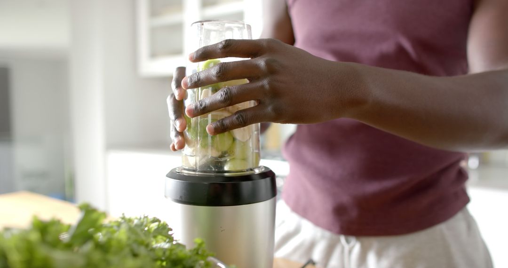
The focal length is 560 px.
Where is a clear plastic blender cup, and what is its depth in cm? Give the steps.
Pixel: (195, 133)
Endpoints: (214, 20), (220, 172)
Size in pixels = sqrt((220 - 214)**2 + (172 - 20)**2) = 152 px
True size ~ 16.5 cm
Depth = focal length * true size / size in pixels = 560 * 16.5 / 152 = 60.8 cm
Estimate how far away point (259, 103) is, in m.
0.533
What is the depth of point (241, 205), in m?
0.577
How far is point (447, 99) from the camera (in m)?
0.602
